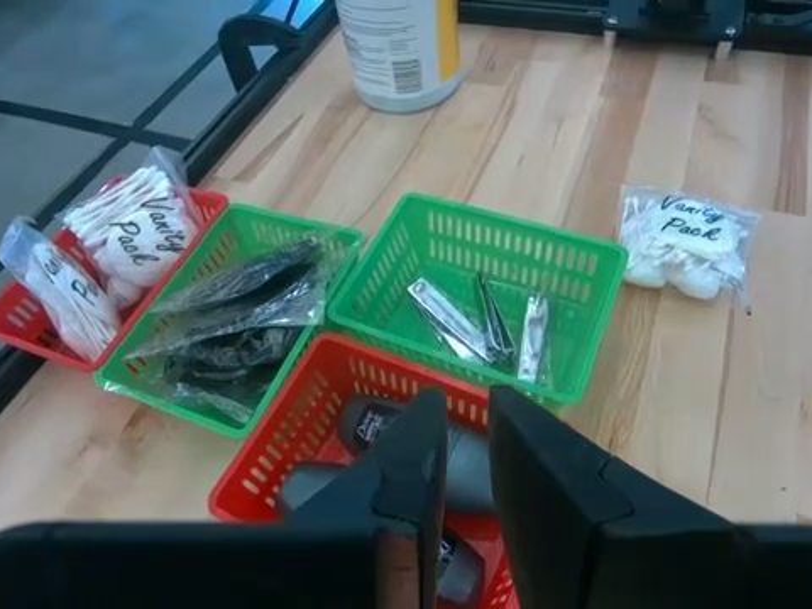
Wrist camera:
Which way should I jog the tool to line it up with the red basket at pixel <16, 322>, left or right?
Left

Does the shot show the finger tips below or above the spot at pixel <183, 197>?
Below

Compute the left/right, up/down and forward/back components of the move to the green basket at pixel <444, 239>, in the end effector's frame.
0.1 inches to the right / 1.2 inches down / 11.2 inches forward

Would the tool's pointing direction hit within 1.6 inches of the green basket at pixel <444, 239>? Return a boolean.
True

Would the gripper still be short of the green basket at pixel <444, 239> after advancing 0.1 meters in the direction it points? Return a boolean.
True

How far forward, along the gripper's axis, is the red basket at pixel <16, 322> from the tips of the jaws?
9.9 inches

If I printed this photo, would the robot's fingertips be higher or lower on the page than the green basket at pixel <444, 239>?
Lower

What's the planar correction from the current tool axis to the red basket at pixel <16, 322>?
11.5 inches to the left / 3.2 inches down

